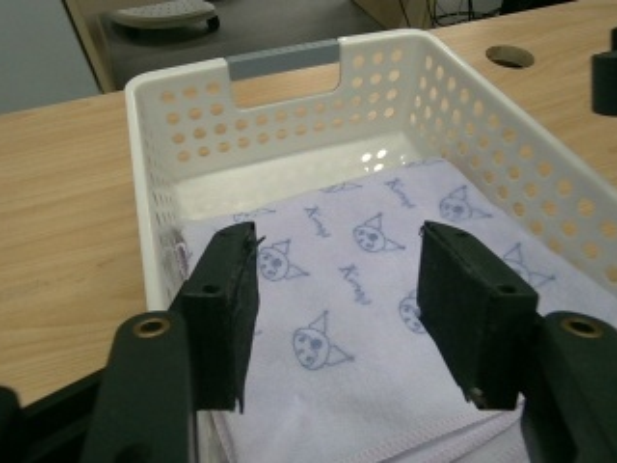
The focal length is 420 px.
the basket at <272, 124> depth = 30.7 cm
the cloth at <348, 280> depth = 22.4 cm
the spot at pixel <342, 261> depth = 23.4 cm
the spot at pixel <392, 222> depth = 25.2 cm
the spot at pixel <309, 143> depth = 32.9 cm
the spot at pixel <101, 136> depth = 35.3 cm
